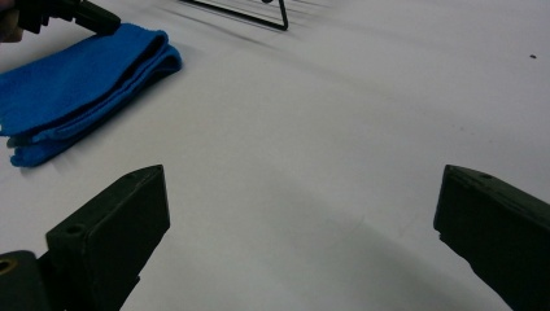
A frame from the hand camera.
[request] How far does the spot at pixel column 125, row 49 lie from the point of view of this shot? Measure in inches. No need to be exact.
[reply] The spot at pixel column 125, row 49 is at a depth of 11 inches.
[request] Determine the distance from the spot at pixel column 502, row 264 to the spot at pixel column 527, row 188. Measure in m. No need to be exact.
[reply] The Euclidean distance from the spot at pixel column 502, row 264 to the spot at pixel column 527, row 188 measures 0.09 metres.
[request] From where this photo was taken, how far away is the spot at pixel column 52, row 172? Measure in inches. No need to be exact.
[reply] The range from the camera to the spot at pixel column 52, row 172 is 8 inches.
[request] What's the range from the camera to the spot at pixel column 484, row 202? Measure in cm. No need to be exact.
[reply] The estimated depth of the spot at pixel column 484, row 202 from the camera is 7 centimetres.
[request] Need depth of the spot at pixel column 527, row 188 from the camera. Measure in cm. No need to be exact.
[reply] Relative to the camera, the spot at pixel column 527, row 188 sits at a depth of 13 centimetres.
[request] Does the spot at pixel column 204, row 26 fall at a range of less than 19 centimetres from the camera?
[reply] no
